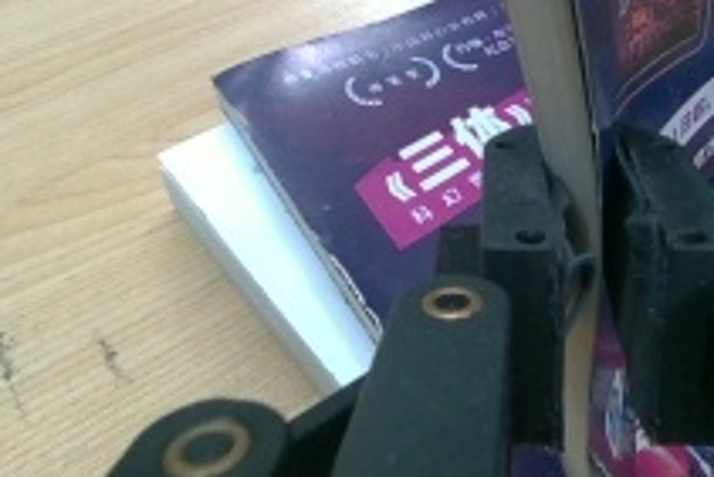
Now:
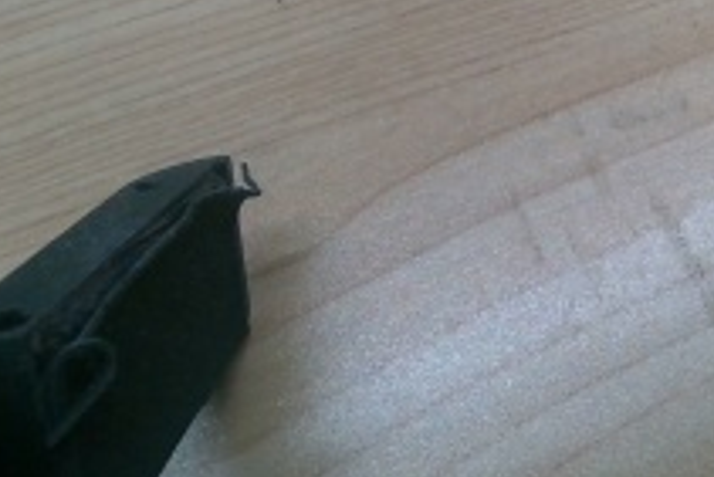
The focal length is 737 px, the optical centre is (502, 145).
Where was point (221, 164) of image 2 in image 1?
out of view
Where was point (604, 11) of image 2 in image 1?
out of view
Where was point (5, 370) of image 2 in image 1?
on the gripper
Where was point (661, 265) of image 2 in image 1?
out of view
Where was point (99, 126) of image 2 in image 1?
out of view
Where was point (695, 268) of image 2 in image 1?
out of view
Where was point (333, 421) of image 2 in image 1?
out of view
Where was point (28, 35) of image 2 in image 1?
out of view
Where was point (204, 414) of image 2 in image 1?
out of view
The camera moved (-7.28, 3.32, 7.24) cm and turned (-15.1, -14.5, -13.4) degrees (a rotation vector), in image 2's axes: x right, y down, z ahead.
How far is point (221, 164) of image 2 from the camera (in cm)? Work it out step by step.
In image 1: out of view, so can't triangulate
Depth by eye: about 8.5 cm
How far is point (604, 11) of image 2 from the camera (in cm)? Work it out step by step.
In image 1: out of view, so can't triangulate
Depth by eye: about 12.1 cm
